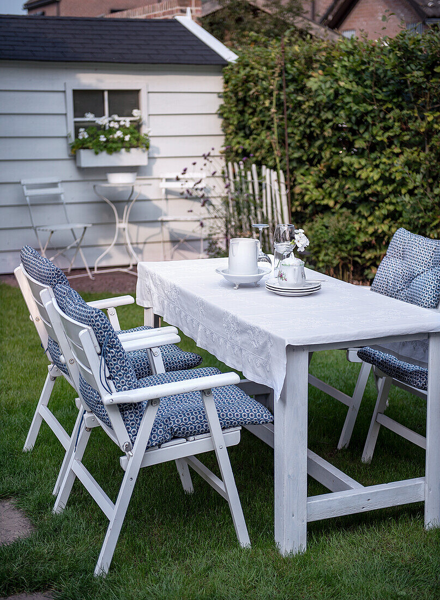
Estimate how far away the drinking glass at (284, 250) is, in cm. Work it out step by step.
Opposite edges: (277, 224), (277, 276)
True size ~ 24.1 cm
Size in pixels = 276 - 224 = 52 px
Focal length ~ 650 px
Distance from the camera = focal length * true size / size in pixels = 650 * 24.1 / 52 = 301.3 cm
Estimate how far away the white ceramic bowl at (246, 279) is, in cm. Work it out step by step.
Opposite edges: (216, 271), (270, 270)
True size ~ 25.5 cm
Size in pixels = sqrt((270 - 216)**2 + (271 - 270)**2) = 54 px
Distance from the camera = focal length * true size / size in pixels = 650 * 25.5 / 54 = 306.9 cm
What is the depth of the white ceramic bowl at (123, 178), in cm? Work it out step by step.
Opposite edges: (107, 178), (136, 177)
True size ~ 34.5 cm
Size in pixels = sqrt((136 - 107)**2 + (178 - 177)**2) = 29 px
Distance from the camera = focal length * true size / size in pixels = 650 * 34.5 / 29 = 773.3 cm
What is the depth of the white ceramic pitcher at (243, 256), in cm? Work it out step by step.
Opposite edges: (243, 237), (243, 275)
True size ~ 17.4 cm
Size in pixels = 275 - 237 = 38 px
Distance from the camera = focal length * true size / size in pixels = 650 * 17.4 / 38 = 297.6 cm
